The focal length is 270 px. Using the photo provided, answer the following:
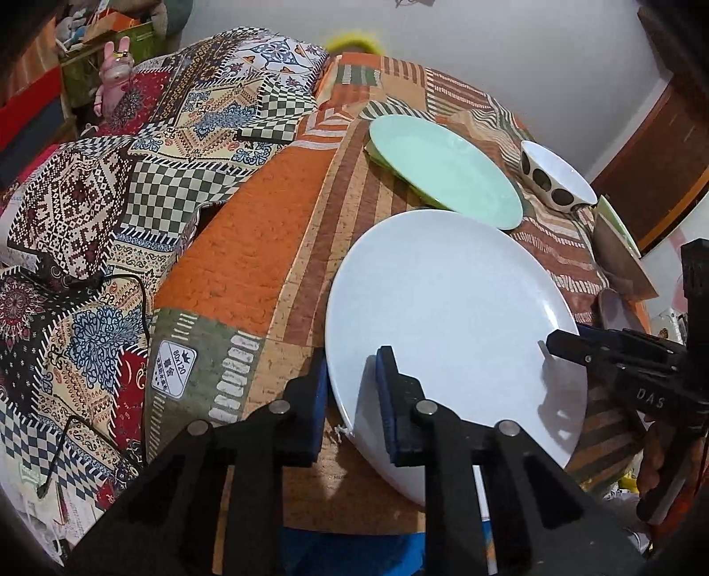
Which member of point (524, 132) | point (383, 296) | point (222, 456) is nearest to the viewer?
point (222, 456)

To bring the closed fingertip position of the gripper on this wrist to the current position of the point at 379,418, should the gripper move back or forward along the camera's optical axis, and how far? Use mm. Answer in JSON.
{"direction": "back", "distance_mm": 28}

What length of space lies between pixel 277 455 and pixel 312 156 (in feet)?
0.750

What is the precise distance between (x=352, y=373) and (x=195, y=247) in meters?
0.124

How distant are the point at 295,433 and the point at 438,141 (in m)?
0.332

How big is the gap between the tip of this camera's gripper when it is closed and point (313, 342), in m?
0.022

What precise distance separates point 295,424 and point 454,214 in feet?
0.542

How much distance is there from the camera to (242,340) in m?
0.124

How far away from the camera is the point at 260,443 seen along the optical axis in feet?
0.199

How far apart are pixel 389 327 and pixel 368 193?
0.111m

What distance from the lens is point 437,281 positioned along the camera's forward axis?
6.22 inches

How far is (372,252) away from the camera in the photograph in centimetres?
14.7

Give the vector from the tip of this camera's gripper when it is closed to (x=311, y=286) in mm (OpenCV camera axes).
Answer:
(-24, -35, 19)

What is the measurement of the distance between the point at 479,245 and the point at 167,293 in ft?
0.673

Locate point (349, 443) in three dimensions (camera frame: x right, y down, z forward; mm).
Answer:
(-2, 68, 104)

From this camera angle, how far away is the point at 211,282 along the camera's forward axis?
0.455 feet

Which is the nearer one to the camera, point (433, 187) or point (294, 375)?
point (294, 375)

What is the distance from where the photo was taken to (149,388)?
10.4 centimetres

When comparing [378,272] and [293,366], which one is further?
[378,272]

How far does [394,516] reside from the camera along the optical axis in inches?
3.38

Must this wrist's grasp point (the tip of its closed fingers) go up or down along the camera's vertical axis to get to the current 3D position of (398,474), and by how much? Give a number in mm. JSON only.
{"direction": "down", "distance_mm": 39}

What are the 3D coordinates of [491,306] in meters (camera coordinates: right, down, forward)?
(0.089, 0.013, 0.163)

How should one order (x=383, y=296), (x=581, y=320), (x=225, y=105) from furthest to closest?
1. (x=225, y=105)
2. (x=581, y=320)
3. (x=383, y=296)

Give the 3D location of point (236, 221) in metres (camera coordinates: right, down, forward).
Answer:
(-0.081, -0.044, 0.170)

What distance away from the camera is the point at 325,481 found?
9.2 centimetres

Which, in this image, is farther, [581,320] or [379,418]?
[581,320]

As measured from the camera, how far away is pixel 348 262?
137 millimetres
